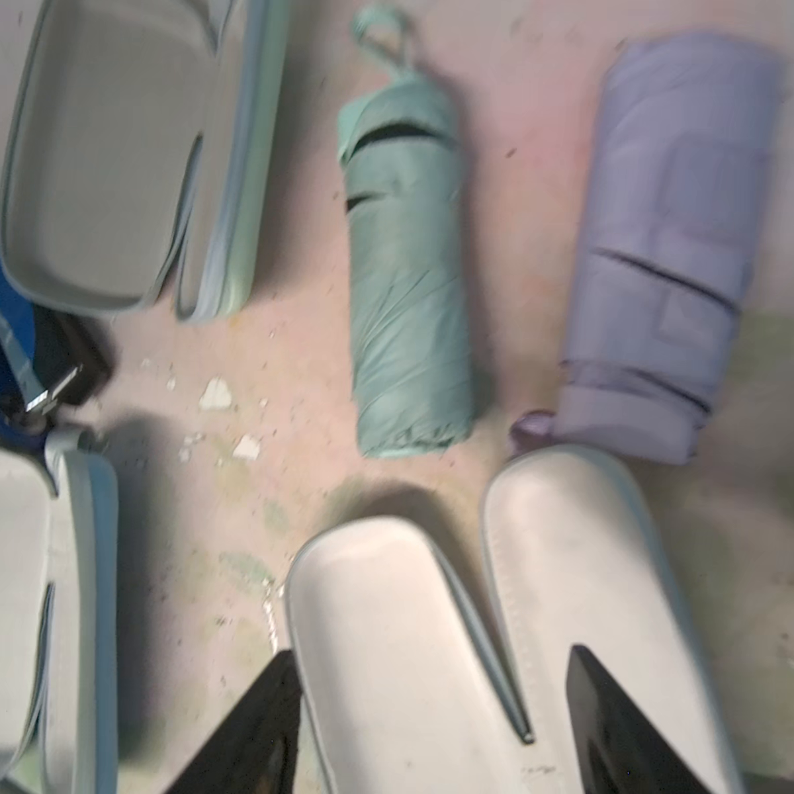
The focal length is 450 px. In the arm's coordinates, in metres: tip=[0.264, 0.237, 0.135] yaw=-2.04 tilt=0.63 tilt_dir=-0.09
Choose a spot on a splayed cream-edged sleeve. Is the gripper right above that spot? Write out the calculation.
Splayed cream-edged sleeve: at (469, 618)
Spot straight below the gripper: (490, 556)
Offset right in the picture: about -0.010 m
Offset up in the picture: about -0.027 m
Picture right, in the arm's axes = (cos(yaw), sin(yaw)) = (cos(-2.04), sin(-2.04)) = (-0.452, -0.892)
Picture up, in the arm's axes = (-sin(yaw), cos(yaw)) = (0.892, -0.452)
Move = offset right * picture right + offset up * picture up = -0.010 * (-0.452, -0.892) + (-0.027) * (0.892, -0.452) = (-0.020, 0.021) m
Target = tip + move = (0.264, 0.237) + (-0.020, 0.021) = (0.244, 0.258) m
Length of the move = sqrt((-0.020)^2 + 0.021^2) = 0.029 m
Lined up (within 0.02 m)? 0.029 >= 0.02, so no
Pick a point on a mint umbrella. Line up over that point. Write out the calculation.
Mint umbrella: at (409, 275)
Spot straight below the gripper: (490, 556)
Offset right in the picture: about -0.029 m
Offset up in the picture: about 0.117 m
Picture right, in the arm's axes = (cos(yaw), sin(yaw)) = (cos(-2.04), sin(-2.04)) = (-0.452, -0.892)
Picture up, in the arm's axes = (-sin(yaw), cos(yaw)) = (0.892, -0.452)
Move = offset right * picture right + offset up * picture up = -0.029 * (-0.452, -0.892) + 0.117 * (0.892, -0.452) = (0.117, -0.027) m
Target = tip + move = (0.264, 0.237) + (0.117, -0.027) = (0.381, 0.210) m
Length of the move = sqrt(0.117^2 + (-0.027)^2) = 0.120 m
Lined up before the move (within 0.02 m)? 0.120 >= 0.02, so no
